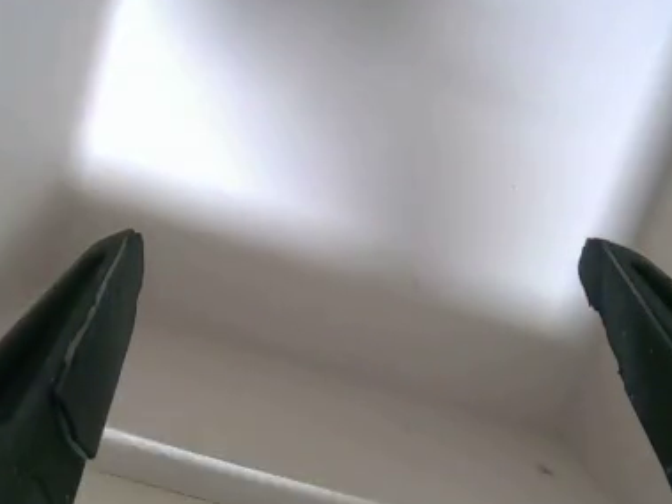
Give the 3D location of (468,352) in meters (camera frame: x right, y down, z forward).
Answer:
(0.084, 0.064, 0.370)

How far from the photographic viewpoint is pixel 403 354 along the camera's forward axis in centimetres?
37.0

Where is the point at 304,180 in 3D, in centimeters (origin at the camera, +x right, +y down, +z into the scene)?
(-2.0, -4.4, 35.4)

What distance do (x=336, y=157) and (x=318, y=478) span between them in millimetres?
191

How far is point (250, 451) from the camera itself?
0.237m

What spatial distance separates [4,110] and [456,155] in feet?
0.794

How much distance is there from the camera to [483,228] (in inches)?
14.25

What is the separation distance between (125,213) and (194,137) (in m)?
0.062

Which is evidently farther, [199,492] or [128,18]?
[128,18]

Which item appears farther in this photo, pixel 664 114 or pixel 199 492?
pixel 664 114

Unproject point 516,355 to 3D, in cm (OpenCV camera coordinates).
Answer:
(11.4, 6.6, 37.0)

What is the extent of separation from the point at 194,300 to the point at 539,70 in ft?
0.821

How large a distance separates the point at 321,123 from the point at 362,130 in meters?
0.025

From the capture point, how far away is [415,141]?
353mm

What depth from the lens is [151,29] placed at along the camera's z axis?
330mm

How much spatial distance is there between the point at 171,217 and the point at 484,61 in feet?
0.683

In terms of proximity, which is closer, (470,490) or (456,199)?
(470,490)

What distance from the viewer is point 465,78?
348 millimetres

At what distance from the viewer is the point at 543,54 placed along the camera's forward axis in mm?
345

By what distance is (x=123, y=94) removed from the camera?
13.15 inches

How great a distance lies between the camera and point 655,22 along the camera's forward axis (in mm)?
340
